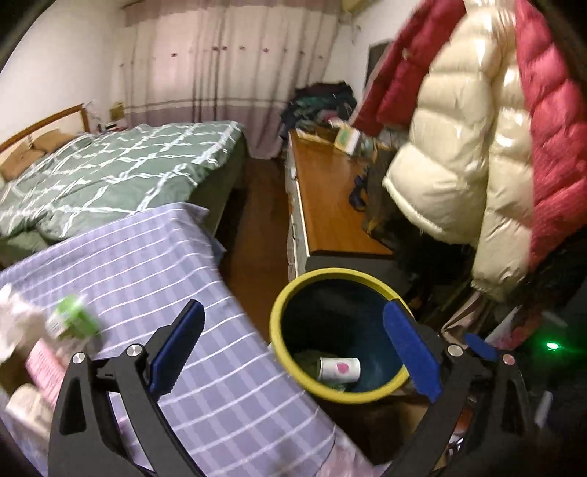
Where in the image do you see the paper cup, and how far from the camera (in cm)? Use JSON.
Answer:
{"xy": [338, 369], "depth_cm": 39.3}

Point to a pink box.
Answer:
(44, 367)

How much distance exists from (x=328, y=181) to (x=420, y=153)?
0.63m

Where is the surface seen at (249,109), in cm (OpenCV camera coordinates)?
(-50.5, -161.9, 240.0)

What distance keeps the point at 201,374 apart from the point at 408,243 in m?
0.48

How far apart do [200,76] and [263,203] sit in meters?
1.90

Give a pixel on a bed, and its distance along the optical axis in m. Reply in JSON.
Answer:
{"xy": [110, 172], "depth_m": 0.885}

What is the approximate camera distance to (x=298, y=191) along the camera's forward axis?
0.96m

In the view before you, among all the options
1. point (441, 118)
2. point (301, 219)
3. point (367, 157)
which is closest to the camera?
point (441, 118)

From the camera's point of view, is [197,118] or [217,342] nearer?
[217,342]

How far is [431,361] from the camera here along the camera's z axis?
0.06 metres

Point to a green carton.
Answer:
(70,319)

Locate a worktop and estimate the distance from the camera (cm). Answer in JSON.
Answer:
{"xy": [206, 294], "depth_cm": 26.0}

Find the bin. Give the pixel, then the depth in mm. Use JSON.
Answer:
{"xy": [294, 294], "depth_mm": 356}

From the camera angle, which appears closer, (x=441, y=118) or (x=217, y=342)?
(x=217, y=342)

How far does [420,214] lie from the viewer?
0.37m

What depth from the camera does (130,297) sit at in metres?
0.23

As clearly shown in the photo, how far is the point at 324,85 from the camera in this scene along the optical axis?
2008 mm

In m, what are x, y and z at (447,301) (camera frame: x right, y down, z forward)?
(0.404, 0.154, 0.468)

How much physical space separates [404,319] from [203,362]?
199mm

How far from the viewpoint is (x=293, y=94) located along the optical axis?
232.4cm

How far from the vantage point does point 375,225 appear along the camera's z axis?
68.3 centimetres

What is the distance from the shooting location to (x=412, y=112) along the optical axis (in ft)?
1.46
